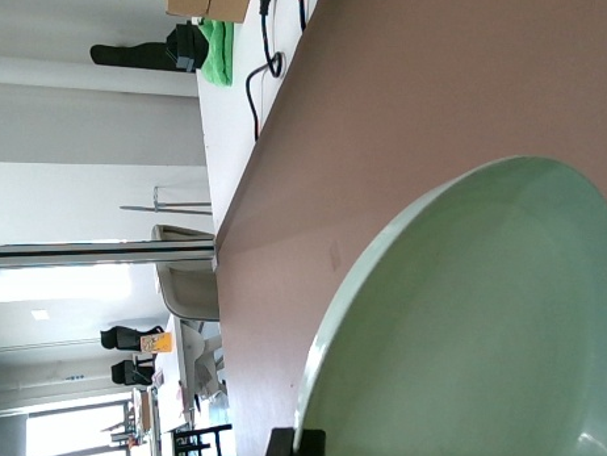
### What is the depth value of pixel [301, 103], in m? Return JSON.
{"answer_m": 0.632}

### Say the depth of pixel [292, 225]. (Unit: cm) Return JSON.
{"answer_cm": 67.9}

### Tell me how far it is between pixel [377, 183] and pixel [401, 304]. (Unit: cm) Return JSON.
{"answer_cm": 29.6}

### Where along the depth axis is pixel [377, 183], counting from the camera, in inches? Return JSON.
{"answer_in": 18.0}

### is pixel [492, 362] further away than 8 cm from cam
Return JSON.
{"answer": true}

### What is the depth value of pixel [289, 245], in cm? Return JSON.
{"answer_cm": 69.4}

